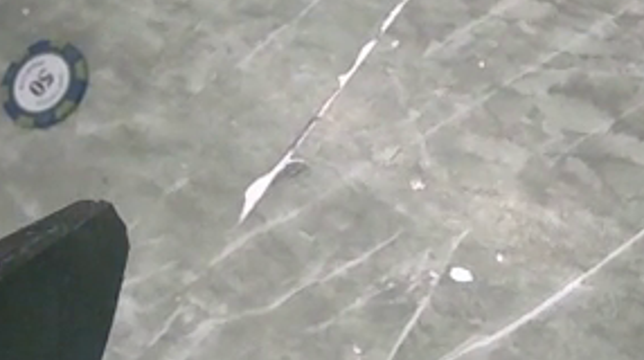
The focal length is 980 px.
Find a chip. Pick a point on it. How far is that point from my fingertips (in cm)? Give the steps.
Where the fingertips would meet: pixel (396, 226), depth ≈ 14.9 cm
Chip: pixel (48, 79), depth ≈ 41.8 cm
Ahead = object depth - fingertip depth = 41.8 - 14.9 = 26.9 cm
Right of the fingertips ≈ -16.0 cm
Down from the fingertips ≈ -2.9 cm
Straight-line distance = √(ahead² + right² + down²) = √(26.9² + (-16.0)² + (-2.9)²) = 31.4 cm
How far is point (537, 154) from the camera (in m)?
0.362
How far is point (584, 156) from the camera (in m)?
0.358
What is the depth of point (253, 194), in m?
0.381
